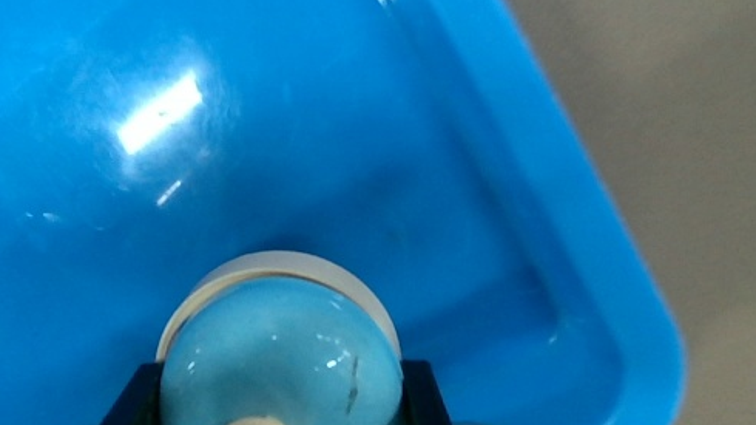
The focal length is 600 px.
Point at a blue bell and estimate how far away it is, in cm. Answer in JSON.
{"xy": [283, 397], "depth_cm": 12.7}
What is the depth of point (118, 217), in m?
0.20
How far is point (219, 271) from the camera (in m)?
0.16
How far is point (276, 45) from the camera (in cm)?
17.2
